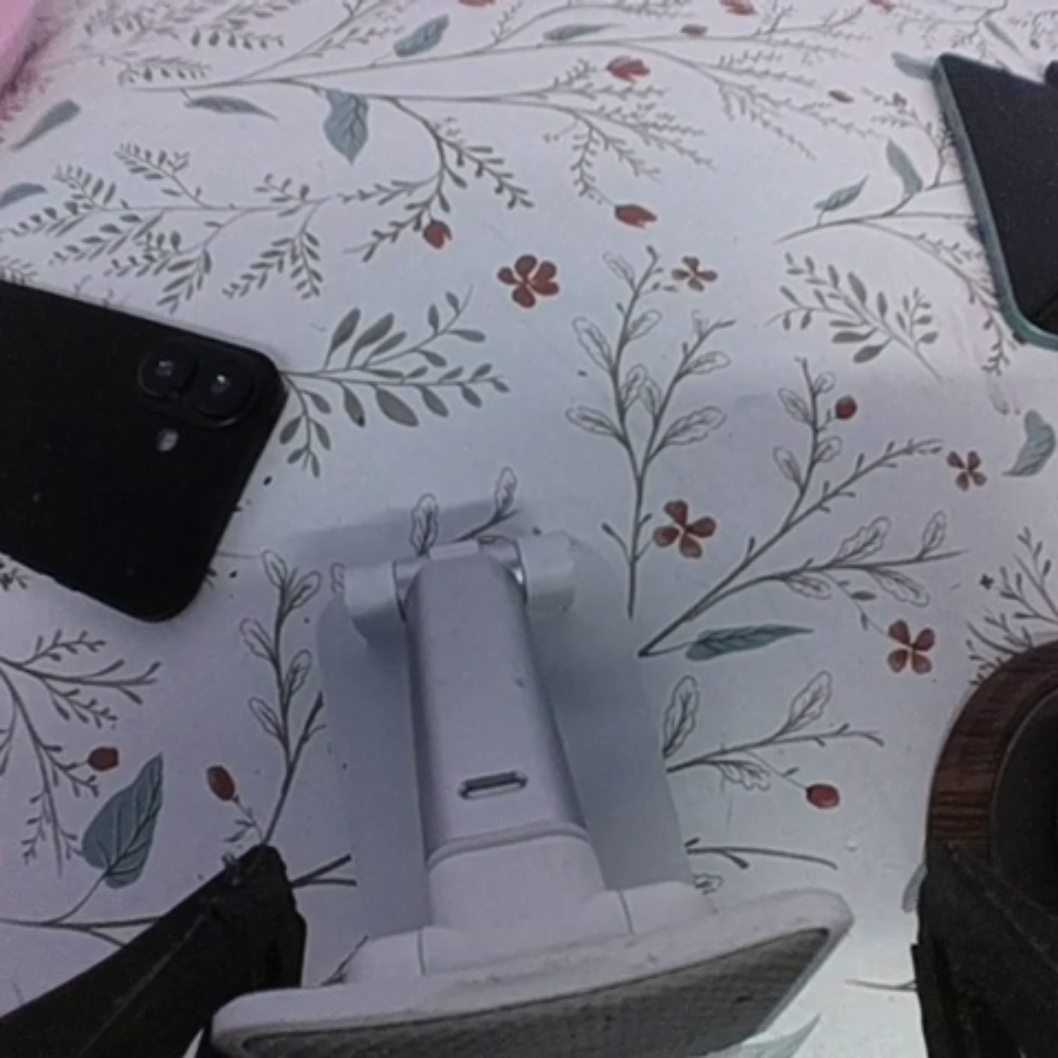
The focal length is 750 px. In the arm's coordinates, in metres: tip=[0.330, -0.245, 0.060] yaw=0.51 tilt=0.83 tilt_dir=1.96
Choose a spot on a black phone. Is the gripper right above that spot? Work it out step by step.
Black phone: at (87, 435)
Where the gripper would land: (608, 898)
Gap right in the image: about -0.125 m
Gap up in the image: about 0.092 m
Image right, in the arm's axes = (cos(yaw), sin(yaw)) = (cos(0.51), sin(0.51)) = (0.873, 0.488)
Image up, in the arm's axes = (-sin(yaw), cos(yaw)) = (-0.488, 0.873)
Move = gap right * image right + gap up * image up = -0.125 * (0.873, 0.488) + 0.092 * (-0.488, 0.873) = (-0.154, 0.019) m
Goal = tip + move = (0.330, -0.245) + (-0.154, 0.019) = (0.176, -0.226) m
Length of the move = sqrt((-0.154)^2 + 0.019^2) = 0.155 m
Lined up (within 0.02 m)? 0.155 >= 0.02, so no
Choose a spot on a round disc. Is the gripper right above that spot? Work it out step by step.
Round disc: at (1006, 772)
Where the gripper would land: (608, 898)
Gap right in the image: about 0.098 m
Gap up in the image: about 0.014 m
Image right, in the arm's axes = (cos(yaw), sin(yaw)) = (cos(0.51), sin(0.51)) = (0.873, 0.488)
Image up, in the arm's axes = (-sin(yaw), cos(yaw)) = (-0.488, 0.873)
Move = gap right * image right + gap up * image up = 0.098 * (0.873, 0.488) + 0.014 * (-0.488, 0.873) = (0.079, 0.060) m
Goal = tip + move = (0.330, -0.245) + (0.079, 0.060) = (0.409, -0.185) m
Length of the move = sqrt(0.079^2 + 0.060^2) = 0.099 m
Lined up (within 0.02 m)? 0.099 >= 0.02, so no
